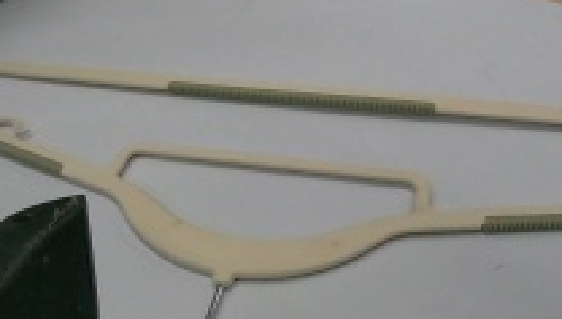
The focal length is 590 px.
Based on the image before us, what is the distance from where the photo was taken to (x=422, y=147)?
0.288 m

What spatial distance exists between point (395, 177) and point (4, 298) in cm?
21.9

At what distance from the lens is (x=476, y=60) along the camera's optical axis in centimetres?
33.9

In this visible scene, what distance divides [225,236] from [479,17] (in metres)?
0.228

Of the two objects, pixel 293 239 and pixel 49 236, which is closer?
pixel 49 236

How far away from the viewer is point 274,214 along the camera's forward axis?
0.263m

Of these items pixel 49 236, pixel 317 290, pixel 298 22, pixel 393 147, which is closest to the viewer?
pixel 49 236

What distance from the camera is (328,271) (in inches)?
9.33

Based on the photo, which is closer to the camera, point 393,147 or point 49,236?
point 49,236

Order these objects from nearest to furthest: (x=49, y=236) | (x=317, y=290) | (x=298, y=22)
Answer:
(x=49, y=236) → (x=317, y=290) → (x=298, y=22)

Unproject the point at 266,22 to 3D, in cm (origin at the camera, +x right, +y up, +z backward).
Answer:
(-0.9, 9.0, -39.2)

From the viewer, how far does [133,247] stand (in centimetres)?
25.7

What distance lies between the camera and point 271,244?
0.812 feet

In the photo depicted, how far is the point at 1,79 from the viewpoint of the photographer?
1.206 ft

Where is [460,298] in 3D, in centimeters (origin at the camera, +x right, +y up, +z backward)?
(6.9, -5.4, -22.2)

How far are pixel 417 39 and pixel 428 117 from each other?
0.079 metres

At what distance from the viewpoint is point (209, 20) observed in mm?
402

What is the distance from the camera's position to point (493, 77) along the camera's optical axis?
326 millimetres

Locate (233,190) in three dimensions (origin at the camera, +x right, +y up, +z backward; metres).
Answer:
(-0.022, -0.015, -0.278)

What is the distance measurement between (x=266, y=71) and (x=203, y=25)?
73 millimetres

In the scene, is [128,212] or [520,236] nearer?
[520,236]

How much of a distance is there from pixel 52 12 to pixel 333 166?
264 mm

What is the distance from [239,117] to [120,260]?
0.104 meters
